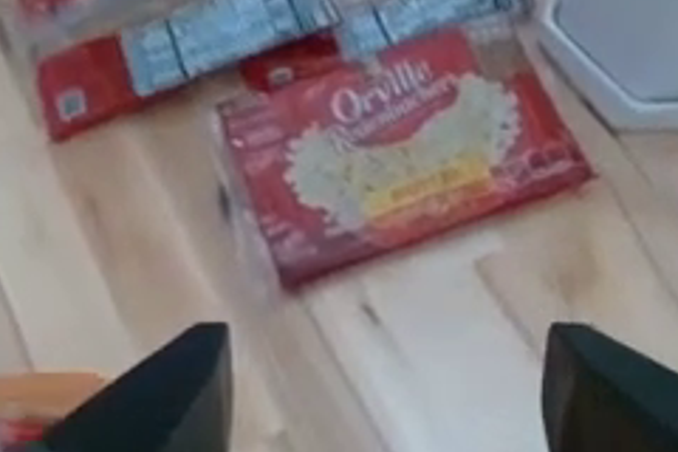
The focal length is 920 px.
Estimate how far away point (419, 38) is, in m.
0.464
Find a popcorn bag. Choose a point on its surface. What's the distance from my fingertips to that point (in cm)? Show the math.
Where the fingertips would meet: pixel (397, 368), depth ≈ 10.9 cm
Popcorn bag: pixel (405, 145), depth ≈ 43.9 cm
Forward = object depth - fingertip depth = 43.9 - 10.9 = 33.0 cm
Right of the fingertips ≈ 3.6 cm
Down from the fingertips ≈ -5.0 cm
Straight-line distance = sqrt(forward^2 + right^2 + down^2) = sqrt(33.0^2 + 3.6^2 + (-5.0)^2) = 33.6 cm
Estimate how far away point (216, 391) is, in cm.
9.0
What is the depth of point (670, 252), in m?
0.428
